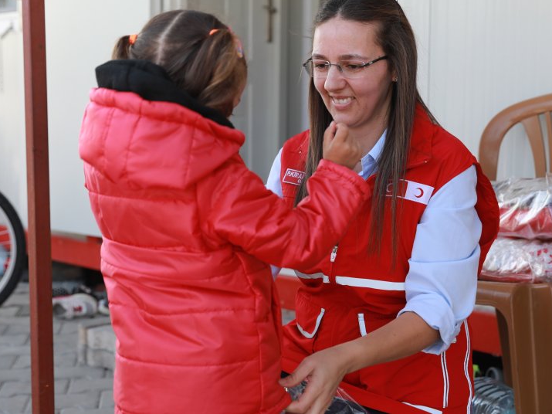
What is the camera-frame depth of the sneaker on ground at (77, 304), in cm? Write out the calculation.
Edges: (52, 308), (97, 303)
True size parallel to the image plane ≈ 23.7 cm
Size in the image = sqrt((97 - 52)^2 + (308 - 303)^2) = 45 px
Focal length ≈ 780 px
Depth = focal length * true size / size in the image = 780 * 23.7 / 45 = 410.8 cm
